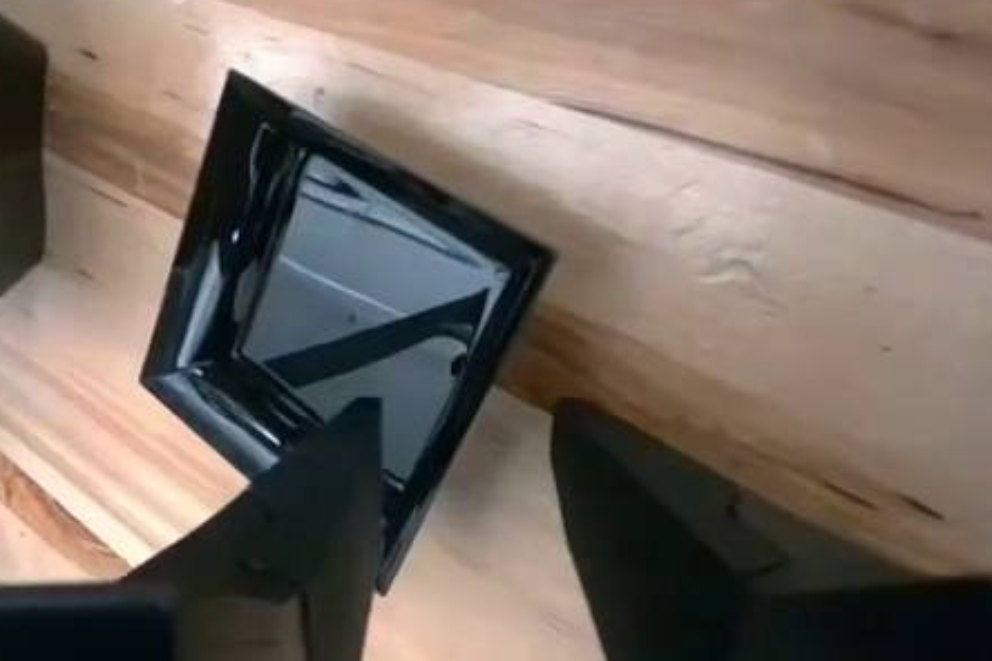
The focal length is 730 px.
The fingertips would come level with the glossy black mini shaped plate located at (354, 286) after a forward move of 1.5 centimetres.
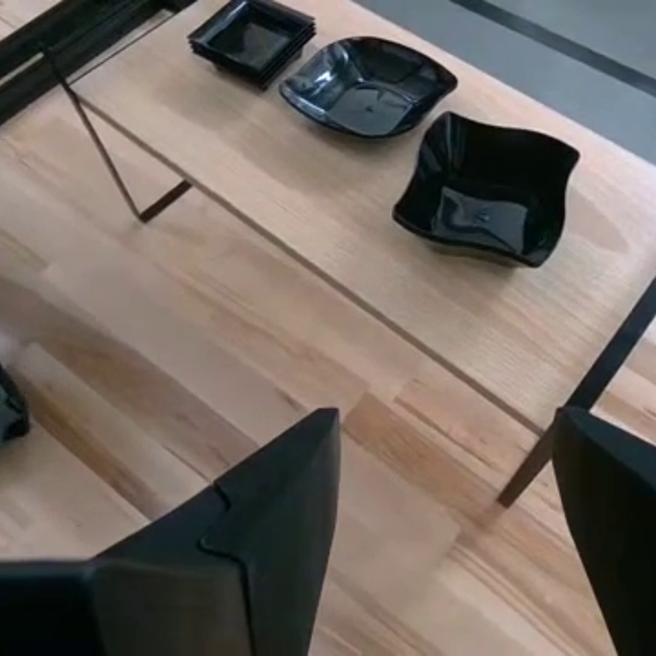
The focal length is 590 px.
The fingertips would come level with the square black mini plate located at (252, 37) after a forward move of 35.6 centimetres.
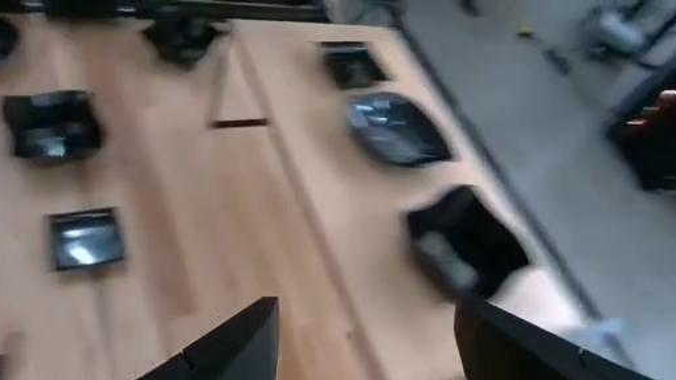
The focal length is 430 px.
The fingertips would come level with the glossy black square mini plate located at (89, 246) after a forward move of 28.0 centimetres.
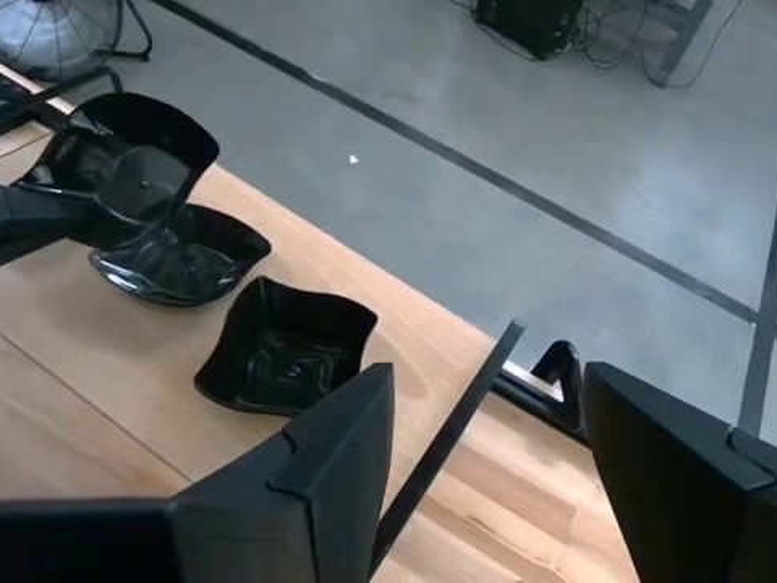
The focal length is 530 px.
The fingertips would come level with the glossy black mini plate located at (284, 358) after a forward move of 20.9 centimetres.
